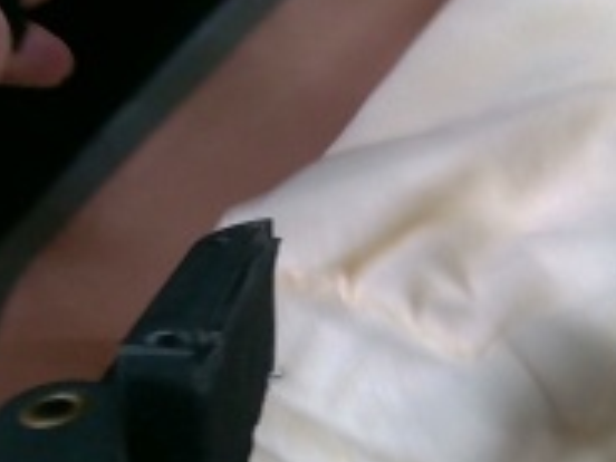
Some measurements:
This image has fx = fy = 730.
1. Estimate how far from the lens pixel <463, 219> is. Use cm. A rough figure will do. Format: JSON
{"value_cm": 18}
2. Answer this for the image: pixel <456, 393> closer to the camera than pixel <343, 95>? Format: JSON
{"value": true}
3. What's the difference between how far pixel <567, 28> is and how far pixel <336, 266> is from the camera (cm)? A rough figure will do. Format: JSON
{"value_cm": 3}
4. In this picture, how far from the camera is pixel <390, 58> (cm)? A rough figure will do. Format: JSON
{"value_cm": 25}
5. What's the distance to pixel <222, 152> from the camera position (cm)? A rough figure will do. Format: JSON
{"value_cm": 24}
